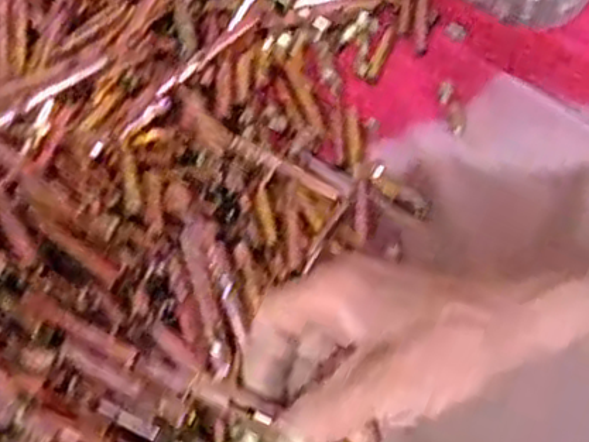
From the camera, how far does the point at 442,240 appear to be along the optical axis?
2.009 feet

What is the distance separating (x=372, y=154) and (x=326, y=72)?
0.331ft

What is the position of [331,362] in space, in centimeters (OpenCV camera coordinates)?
(1.9, 6.6, 44.2)

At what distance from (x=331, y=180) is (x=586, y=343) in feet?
0.961

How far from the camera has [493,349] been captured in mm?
384

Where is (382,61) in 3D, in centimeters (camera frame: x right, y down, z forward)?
(7.0, -12.6, 72.0)

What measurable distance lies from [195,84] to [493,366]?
0.389 m

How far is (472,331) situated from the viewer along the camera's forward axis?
0.383m

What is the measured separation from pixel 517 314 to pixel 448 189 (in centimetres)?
24.7

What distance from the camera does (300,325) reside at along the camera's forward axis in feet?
1.390

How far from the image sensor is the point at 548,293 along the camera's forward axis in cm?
38.2

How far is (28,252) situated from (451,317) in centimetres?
28.1

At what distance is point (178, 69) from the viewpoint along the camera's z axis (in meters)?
0.704

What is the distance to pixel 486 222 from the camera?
622 mm

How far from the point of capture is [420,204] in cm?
62.1

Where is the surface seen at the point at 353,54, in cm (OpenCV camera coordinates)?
(5.0, -13.7, 75.1)

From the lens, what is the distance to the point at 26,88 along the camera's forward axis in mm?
653

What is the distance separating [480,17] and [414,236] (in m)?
0.227
